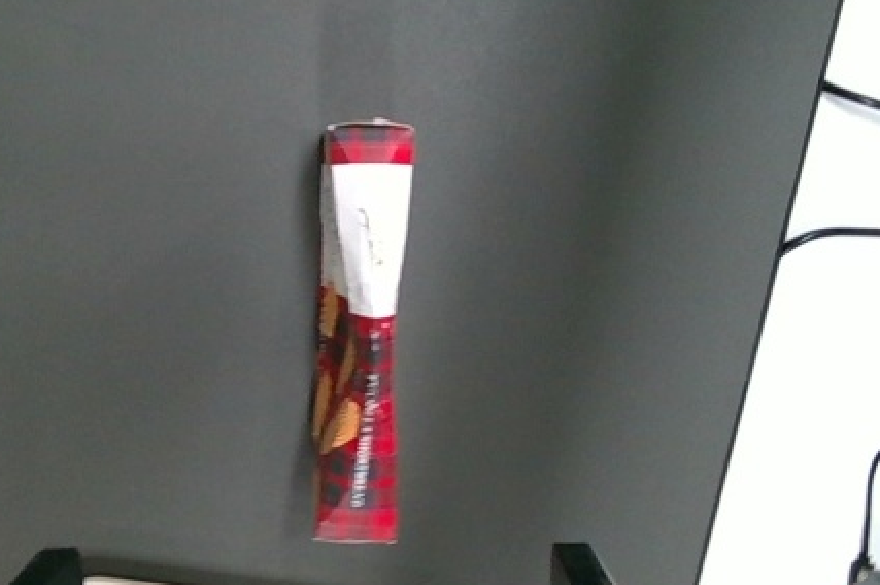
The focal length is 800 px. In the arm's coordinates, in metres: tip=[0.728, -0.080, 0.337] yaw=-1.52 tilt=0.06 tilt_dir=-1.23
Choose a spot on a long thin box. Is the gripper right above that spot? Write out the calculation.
Long thin box: pixel (359, 351)
Going straight down, the gripper lands at: (318, 306)
Gap right in the image ≈ 0.020 m
Gap up in the image ≈ -0.009 m
Image right, in the arm's axes = (cos(yaw), sin(yaw)) = (cos(-1.52), sin(-1.52)) = (0.051, -0.999)
Image up, in the arm's axes = (-sin(yaw), cos(yaw)) = (0.999, 0.051)
Move = gap right × image right + gap up × image up = 0.020 × (0.051, -0.999) + (-0.009) × (0.999, 0.051) = (-0.008, -0.020) m
New position = tip + move = (0.728, -0.080) + (-0.008, -0.020) = (0.720, -0.100) m
Distance to move = √((-0.008)² + (-0.020)²) = 0.022 m
Lined up (within 0.02 m)? 0.022 ≥ 0.02, so no
